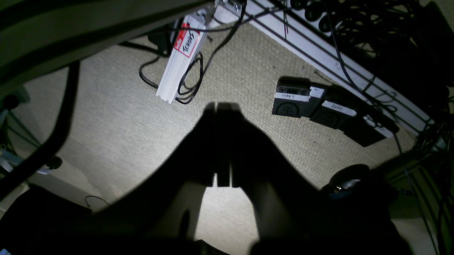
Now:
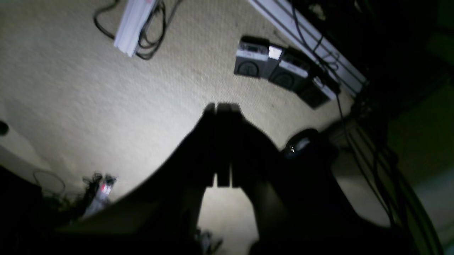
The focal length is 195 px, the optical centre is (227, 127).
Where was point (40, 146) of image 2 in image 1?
[92, 176]
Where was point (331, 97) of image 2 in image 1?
[387, 134]
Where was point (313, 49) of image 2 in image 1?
[363, 89]
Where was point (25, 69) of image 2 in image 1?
[81, 114]
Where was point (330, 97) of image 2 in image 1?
[385, 135]
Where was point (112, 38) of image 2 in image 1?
[154, 86]
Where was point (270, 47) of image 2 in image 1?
[311, 87]
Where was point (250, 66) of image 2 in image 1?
[290, 107]
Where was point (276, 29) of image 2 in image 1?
[317, 70]
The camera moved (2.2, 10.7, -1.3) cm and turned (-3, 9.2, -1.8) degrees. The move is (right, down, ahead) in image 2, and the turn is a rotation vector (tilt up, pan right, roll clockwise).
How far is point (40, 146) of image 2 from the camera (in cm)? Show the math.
Same point in image 1: (92, 176)
Lens distortion: small
With the camera's turn undone = (92, 176) rotated by (3, -9.2, 1.8) degrees = (40, 166)
Shift in y = 166 - 146 = 20 px
Pixels from centre = 166 - 127 = 39 px
Depth = (focal length * move down - pixels from centre * move ahead) / shift = (195 * 10.7 - 39 * (-1.3)) / 20 = (2086.5 - (-50.7)) / 20 = 2137.2 / 20 = 106.9 cm
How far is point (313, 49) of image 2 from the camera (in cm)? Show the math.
Same point in image 1: (363, 89)
Lens distortion: small
With the camera's turn undone = (363, 89) rotated by (3, -9.2, 1.8) degrees = (323, 86)
Shift in y = 86 - 49 = 37 px
Pixels from centre = 86 - 127 = -41 px
Depth = (focal length * move down - pixels from centre * move ahead) / shift = (195 * 10.7 - (-41) * (-1.3)) / 37 = (2086.5 - 53.3) / 37 = 2033.2 / 37 = 55.0 cm
